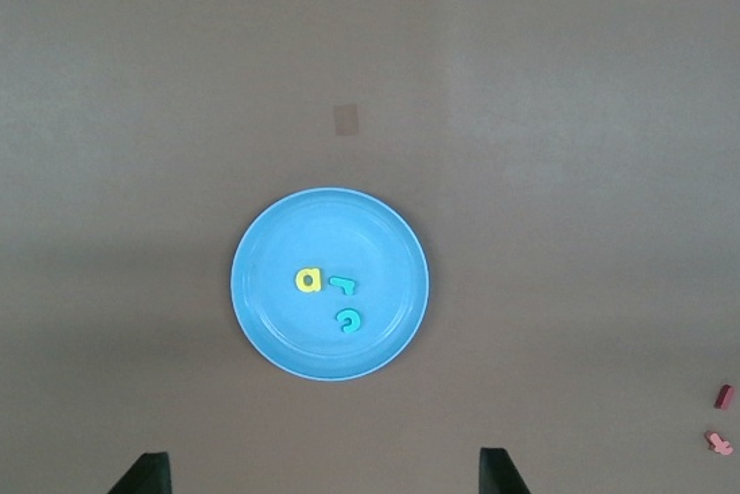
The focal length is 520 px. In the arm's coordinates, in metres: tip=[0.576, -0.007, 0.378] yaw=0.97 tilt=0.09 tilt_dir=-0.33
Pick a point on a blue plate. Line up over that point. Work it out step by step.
Blue plate: at (328, 271)
Going straight down, the gripper lands at: (342, 261)
Offset right in the picture ≈ -0.015 m
Offset up in the picture ≈ -0.012 m
Picture right, in the arm's axes = (cos(yaw), sin(yaw)) = (cos(0.97), sin(0.97)) = (0.565, 0.825)
Picture up, in the arm's axes = (-sin(yaw), cos(yaw)) = (-0.825, 0.565)
Move = offset right × picture right + offset up × picture up = -0.015 × (0.565, 0.825) + (-0.012) × (-0.825, 0.565) = (0.001, -0.019) m
Target = tip + move = (0.576, -0.007) + (0.001, -0.019) = (0.577, -0.026) m
Distance to move = √(0.001² + (-0.019)²) = 0.019 m
Lined up before moving (within 0.02 m)? 0.019 < 0.02, so yes
